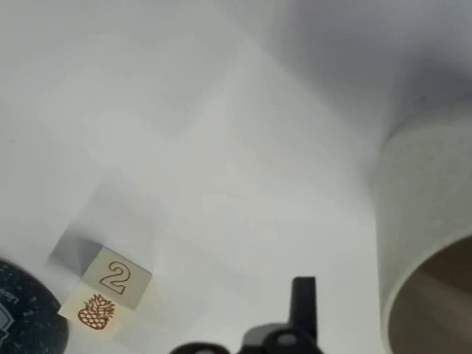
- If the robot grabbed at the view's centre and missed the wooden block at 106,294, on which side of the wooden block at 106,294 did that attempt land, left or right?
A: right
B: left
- A
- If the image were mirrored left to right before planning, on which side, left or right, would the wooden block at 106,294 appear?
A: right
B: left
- A
